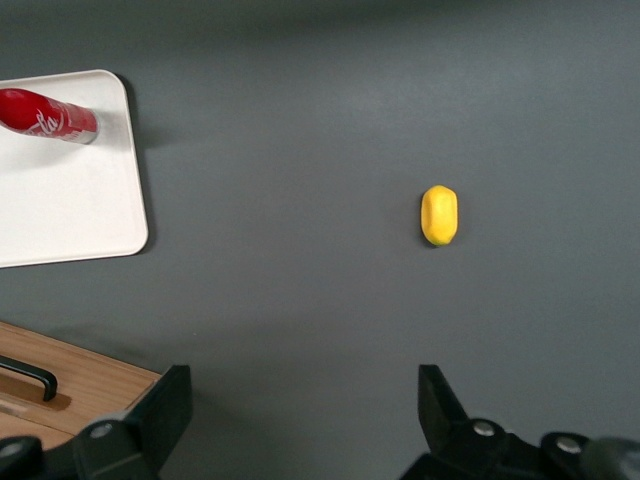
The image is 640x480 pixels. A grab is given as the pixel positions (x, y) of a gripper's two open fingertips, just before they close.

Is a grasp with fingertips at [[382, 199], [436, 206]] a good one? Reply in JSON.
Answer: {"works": false, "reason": "finger_hits_object"}

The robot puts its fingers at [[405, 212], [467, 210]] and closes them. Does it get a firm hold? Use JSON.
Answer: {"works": true}

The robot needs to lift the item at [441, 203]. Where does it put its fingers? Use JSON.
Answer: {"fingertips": [[414, 215], [459, 215]]}

